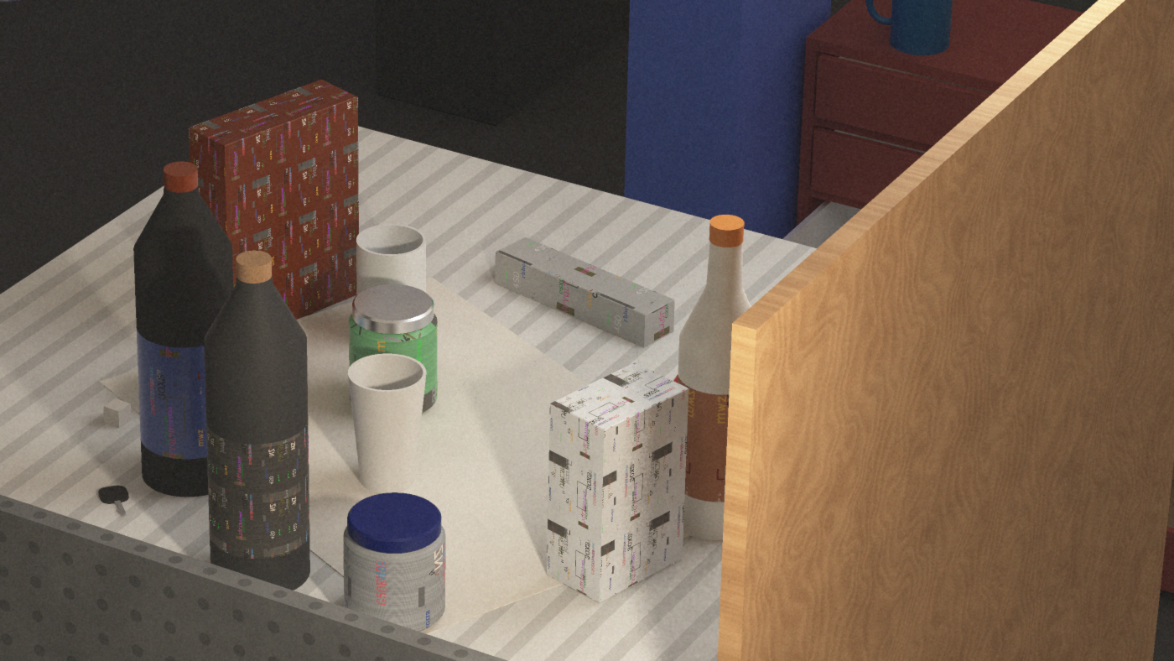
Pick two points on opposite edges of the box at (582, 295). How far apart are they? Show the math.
True span ≈ 5.6 cm
Edge pixels: (573, 317), (595, 266)
Apparent span = √((595 - 573)² + (317 - 266)²) = 56 px
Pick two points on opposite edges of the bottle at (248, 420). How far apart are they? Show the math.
True span ≈ 8.6 cm
Edge pixels: (206, 422), (307, 419)
Apparent span = √((307 - 206)² + (422 - 419)²) = 101 px
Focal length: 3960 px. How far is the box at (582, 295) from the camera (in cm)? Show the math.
Depth = focal length · true span / apparent span = 3960 · 5.6 / 56 = 396.0 cm
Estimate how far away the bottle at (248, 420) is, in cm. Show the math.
Depth = focal length · true span / apparent span = 3960 · 8.6 / 101 = 337.2 cm
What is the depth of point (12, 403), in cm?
375.6
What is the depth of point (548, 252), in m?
3.98
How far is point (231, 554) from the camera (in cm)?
345.0
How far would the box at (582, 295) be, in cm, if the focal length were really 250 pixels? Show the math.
Depth = focal length · true span / apparent span = 250 · 5.6 / 56 = 25.0 cm
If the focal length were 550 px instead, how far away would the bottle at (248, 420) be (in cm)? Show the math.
Depth = focal length · true span / apparent span = 550 · 8.6 / 101 = 46.8 cm
